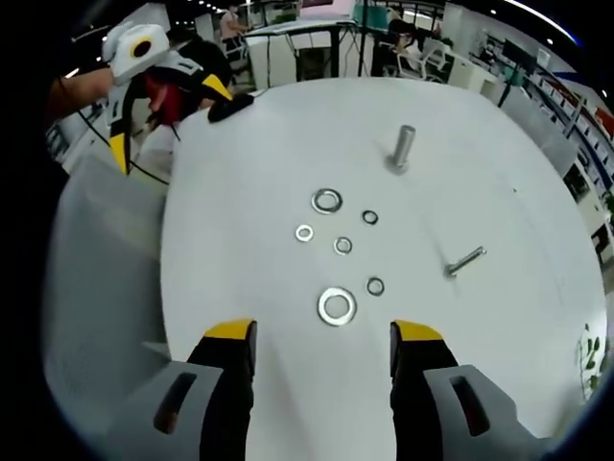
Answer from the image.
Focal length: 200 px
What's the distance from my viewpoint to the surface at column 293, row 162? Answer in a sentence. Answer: The depth of the surface at column 293, row 162 is 10.3 in.
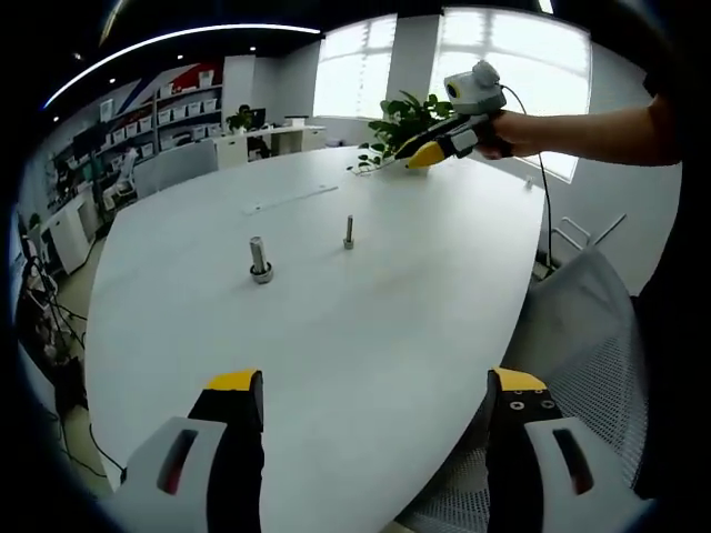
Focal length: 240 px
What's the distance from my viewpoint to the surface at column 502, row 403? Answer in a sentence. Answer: The depth of the surface at column 502, row 403 is 2.9 in.
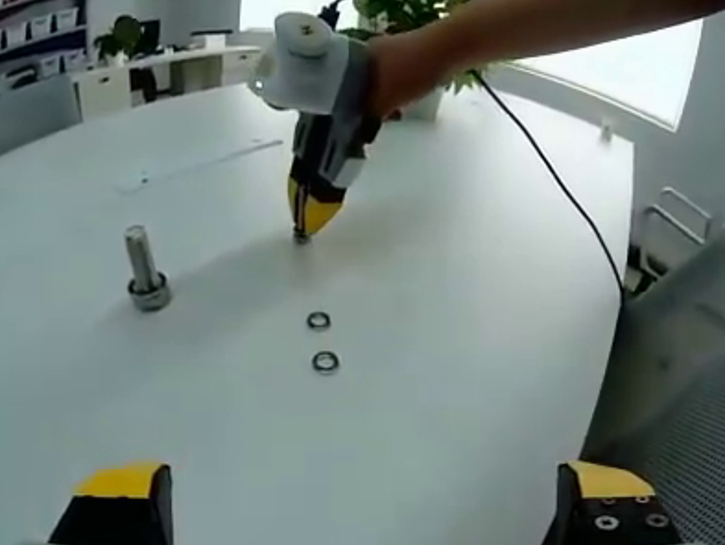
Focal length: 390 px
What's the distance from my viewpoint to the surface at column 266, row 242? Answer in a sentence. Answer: The depth of the surface at column 266, row 242 is 14.8 in.
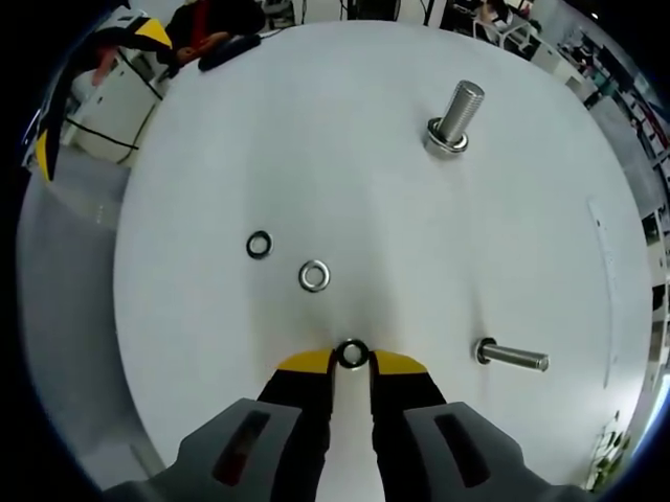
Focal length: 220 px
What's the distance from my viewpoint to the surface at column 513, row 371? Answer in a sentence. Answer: The depth of the surface at column 513, row 371 is 4.5 in.
